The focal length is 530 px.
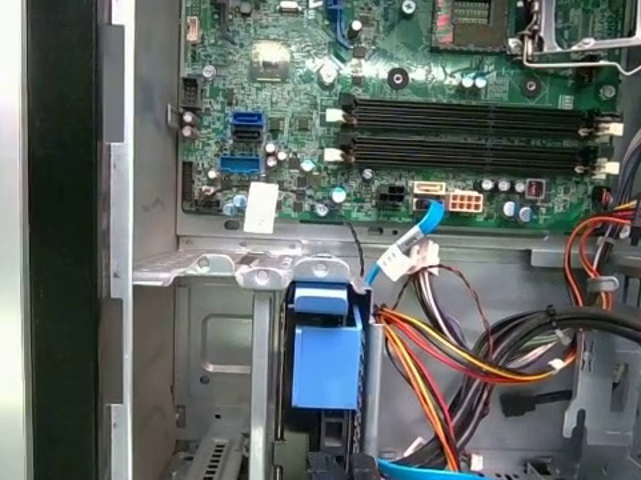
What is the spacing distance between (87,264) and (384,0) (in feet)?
0.77

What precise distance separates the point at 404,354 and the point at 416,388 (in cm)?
1.8

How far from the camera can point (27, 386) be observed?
0.15m

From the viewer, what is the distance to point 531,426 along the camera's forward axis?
0.33m

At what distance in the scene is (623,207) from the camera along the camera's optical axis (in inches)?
11.22

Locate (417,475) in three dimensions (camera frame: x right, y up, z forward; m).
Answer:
(0.040, -0.096, 0.210)

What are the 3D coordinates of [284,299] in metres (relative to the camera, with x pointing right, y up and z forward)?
(-0.012, -0.019, 0.171)

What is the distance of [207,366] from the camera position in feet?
1.06

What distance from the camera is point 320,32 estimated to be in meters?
0.30

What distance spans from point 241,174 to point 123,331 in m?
0.16

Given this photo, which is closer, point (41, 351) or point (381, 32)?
point (41, 351)

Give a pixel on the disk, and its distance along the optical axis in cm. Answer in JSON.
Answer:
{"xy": [327, 360], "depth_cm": 16.7}

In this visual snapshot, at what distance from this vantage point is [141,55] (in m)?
0.24

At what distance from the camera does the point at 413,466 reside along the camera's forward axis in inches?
10.11

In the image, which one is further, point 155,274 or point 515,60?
point 515,60

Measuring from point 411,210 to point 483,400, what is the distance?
0.367 feet

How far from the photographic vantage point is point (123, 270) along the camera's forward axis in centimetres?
15.3

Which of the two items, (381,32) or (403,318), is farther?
(381,32)
